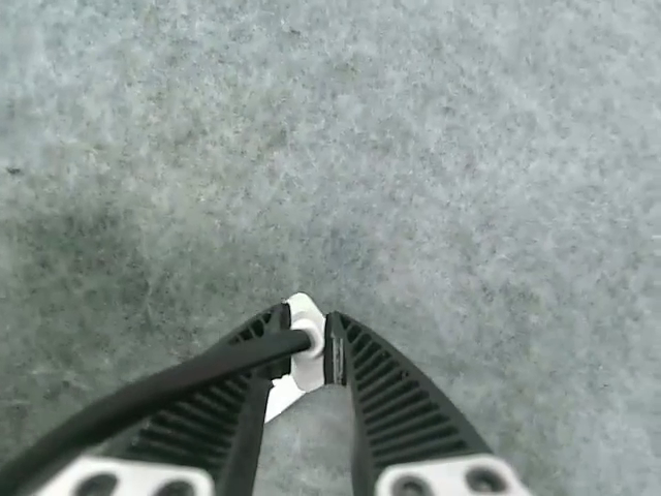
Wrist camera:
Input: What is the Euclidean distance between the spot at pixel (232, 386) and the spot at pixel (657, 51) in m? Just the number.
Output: 0.293
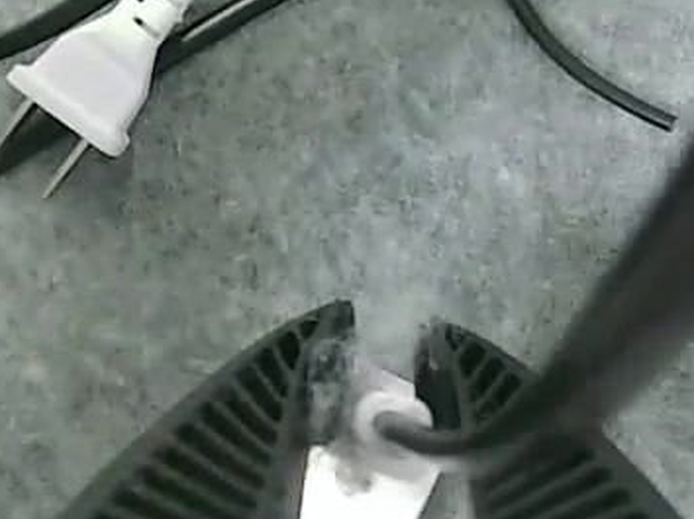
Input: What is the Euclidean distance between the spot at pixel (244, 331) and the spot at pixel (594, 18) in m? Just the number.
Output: 0.094
